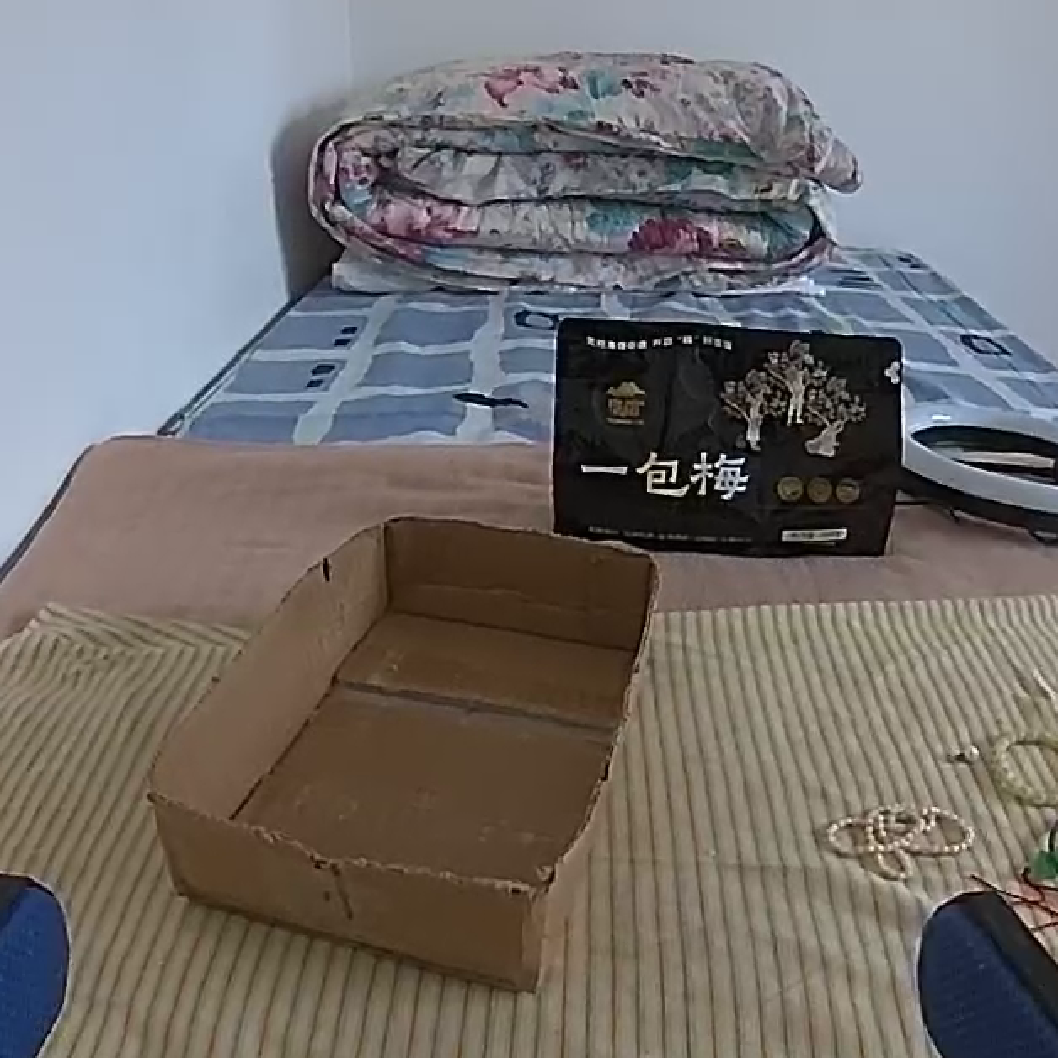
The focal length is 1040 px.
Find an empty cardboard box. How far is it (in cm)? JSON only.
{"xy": [410, 742], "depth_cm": 51.2}
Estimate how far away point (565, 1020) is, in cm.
37.1
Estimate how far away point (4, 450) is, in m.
0.693
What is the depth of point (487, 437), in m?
0.893
